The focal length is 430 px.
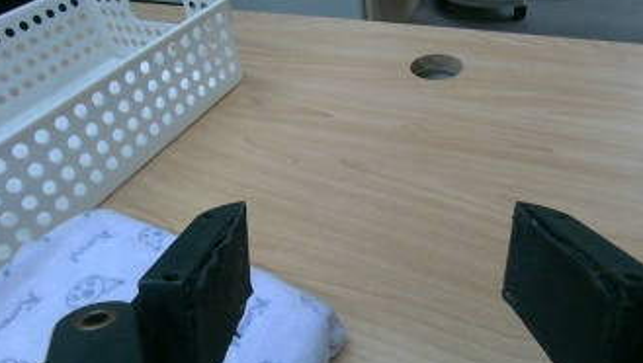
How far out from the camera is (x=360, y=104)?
37.4 cm

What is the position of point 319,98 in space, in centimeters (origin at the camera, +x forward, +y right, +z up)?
(38.9, -0.1, 7.5)

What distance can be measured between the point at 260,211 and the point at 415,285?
117 millimetres

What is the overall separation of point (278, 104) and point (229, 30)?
7.8 centimetres

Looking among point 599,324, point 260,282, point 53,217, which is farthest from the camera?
point 53,217

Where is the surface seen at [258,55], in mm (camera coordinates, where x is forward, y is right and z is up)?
(472, -67, 137)

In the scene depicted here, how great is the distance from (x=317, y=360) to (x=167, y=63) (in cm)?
25.9

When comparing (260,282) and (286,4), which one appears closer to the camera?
(260,282)

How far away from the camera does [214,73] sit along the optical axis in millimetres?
390

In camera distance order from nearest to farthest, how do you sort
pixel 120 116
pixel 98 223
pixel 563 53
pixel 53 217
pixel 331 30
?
pixel 98 223 → pixel 53 217 → pixel 120 116 → pixel 563 53 → pixel 331 30

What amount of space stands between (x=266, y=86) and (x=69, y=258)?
0.237 m

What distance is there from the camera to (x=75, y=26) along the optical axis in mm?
470

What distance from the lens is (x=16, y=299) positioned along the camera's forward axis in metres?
0.228

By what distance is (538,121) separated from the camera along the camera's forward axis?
12.68 inches

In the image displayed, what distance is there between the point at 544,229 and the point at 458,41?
0.394 m

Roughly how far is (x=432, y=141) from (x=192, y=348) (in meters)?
0.282

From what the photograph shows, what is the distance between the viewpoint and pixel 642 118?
1.014 ft

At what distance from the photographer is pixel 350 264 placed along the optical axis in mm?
249

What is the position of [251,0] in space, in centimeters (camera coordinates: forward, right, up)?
(160.4, -25.6, 66.2)

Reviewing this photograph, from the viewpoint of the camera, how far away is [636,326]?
0.204 ft

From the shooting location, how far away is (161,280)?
0.067m

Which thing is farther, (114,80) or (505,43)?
(505,43)
